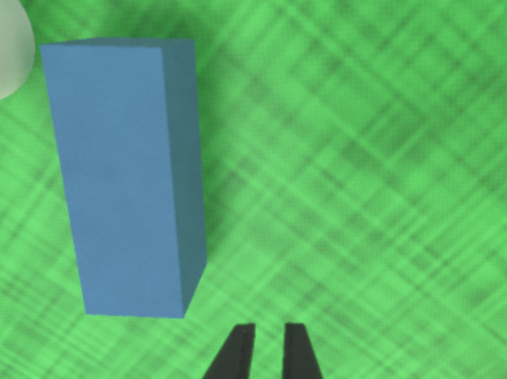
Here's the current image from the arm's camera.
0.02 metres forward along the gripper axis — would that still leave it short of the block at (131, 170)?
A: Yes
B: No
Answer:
A: Yes
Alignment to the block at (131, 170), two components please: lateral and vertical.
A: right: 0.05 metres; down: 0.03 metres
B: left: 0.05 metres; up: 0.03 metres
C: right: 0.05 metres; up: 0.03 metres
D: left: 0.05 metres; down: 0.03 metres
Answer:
B: left: 0.05 metres; up: 0.03 metres
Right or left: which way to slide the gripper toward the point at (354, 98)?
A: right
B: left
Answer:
A: right
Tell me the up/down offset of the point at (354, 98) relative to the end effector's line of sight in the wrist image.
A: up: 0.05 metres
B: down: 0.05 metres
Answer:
A: up: 0.05 metres
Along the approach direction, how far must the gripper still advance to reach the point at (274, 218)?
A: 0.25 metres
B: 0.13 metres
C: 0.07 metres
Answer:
C: 0.07 metres
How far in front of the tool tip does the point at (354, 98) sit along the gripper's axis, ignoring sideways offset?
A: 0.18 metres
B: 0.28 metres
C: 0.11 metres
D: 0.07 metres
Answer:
D: 0.07 metres
